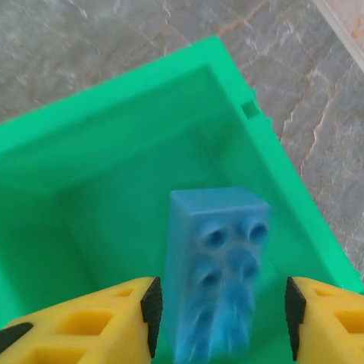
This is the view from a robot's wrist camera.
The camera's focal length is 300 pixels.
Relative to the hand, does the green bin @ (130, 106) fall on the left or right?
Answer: Easy: left.
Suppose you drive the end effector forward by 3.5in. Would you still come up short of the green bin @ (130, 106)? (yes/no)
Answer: no
